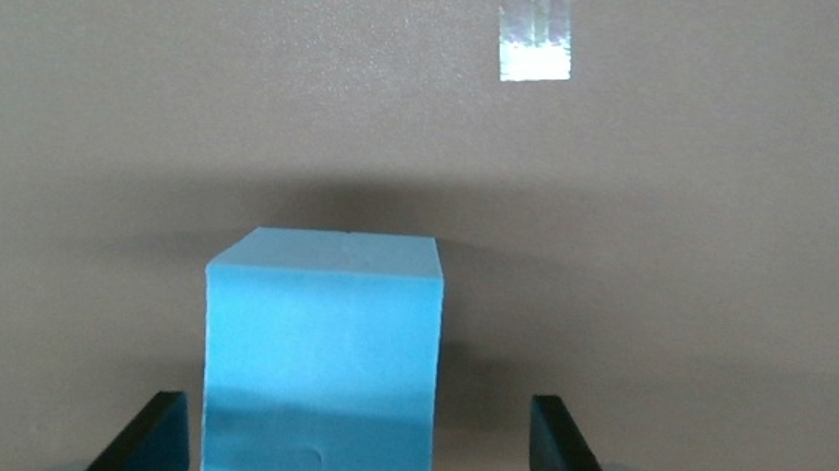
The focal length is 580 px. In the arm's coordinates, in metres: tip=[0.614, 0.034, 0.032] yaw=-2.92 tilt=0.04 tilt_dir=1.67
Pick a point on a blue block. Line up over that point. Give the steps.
Blue block: pixel (324, 318)
Where the gripper would land: (361, 406)
Error right in the image: about -0.007 m
Error up in the image: about 0.031 m
Image right, in the arm's axes = (cos(yaw), sin(yaw)) = (cos(-2.92), sin(-2.92)) = (-0.976, -0.220)
Image up, in the arm's axes = (-sin(yaw), cos(yaw)) = (0.220, -0.976)
Move = error right * image right + error up * image up = -0.007 * (-0.976, -0.220) + 0.031 * (0.220, -0.976) = (0.014, -0.029) m
Goal = tip + move = (0.614, 0.034) + (0.014, -0.029) = (0.628, 0.005) m
Distance to move = sqrt(0.014^2 + (-0.029)^2) = 0.032 m
Lined up to begin with (within 0.02 m)? 0.032 >= 0.02, so no
